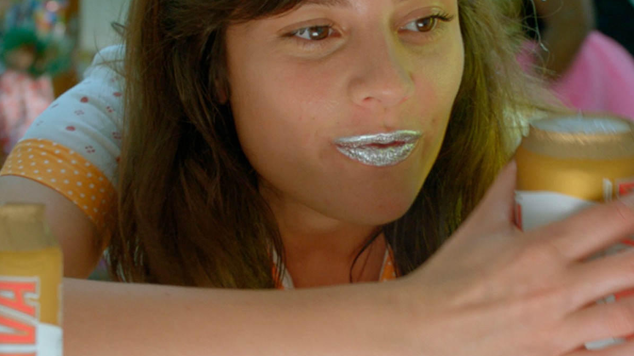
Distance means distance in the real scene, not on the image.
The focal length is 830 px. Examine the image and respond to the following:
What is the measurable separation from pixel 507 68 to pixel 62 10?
2004 mm

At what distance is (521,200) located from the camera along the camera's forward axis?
1.74 feet

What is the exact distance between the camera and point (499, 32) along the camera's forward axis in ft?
4.13

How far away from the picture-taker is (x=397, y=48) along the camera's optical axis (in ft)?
2.93

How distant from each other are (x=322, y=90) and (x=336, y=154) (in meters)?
0.07

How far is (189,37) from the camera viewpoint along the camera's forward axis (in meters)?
1.03

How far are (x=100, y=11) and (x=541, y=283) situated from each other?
8.47 feet

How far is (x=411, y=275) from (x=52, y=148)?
0.57m

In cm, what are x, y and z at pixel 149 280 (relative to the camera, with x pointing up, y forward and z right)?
(-13, 102, -20)

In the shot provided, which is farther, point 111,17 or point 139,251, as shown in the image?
point 111,17

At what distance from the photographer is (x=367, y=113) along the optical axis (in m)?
0.87

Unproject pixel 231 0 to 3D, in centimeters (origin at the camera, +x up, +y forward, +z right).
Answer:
(20, 91, -9)

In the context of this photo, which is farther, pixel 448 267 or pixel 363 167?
pixel 363 167

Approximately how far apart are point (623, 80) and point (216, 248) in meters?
2.00

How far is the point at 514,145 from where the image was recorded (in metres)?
1.17

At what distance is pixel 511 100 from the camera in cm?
123

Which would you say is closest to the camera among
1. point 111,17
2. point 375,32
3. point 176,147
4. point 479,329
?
point 479,329

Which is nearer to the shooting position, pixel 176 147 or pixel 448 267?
pixel 448 267

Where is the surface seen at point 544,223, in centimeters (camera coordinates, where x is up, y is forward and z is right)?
(-3, 52, 14)

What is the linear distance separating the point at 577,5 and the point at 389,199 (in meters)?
1.72

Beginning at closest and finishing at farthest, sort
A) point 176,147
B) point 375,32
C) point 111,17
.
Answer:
point 375,32, point 176,147, point 111,17

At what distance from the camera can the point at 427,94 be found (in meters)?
0.92

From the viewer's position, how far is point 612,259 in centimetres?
49
